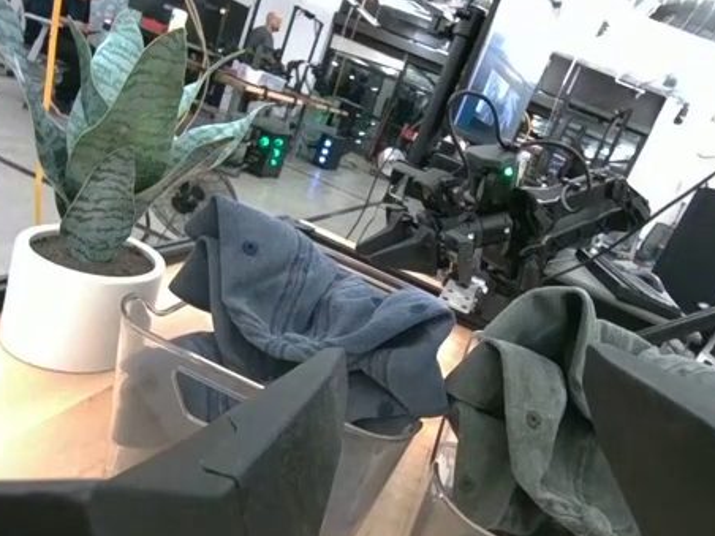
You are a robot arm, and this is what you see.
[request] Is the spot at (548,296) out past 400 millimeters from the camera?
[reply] No.
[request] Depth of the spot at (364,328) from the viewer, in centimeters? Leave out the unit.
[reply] 28.3
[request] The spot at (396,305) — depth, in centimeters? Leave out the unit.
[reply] 29.1
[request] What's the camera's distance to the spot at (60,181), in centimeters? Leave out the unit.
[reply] 36.4
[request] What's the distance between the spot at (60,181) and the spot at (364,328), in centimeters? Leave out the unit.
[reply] 23.5
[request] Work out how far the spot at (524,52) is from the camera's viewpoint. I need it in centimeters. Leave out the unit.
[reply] 138.8
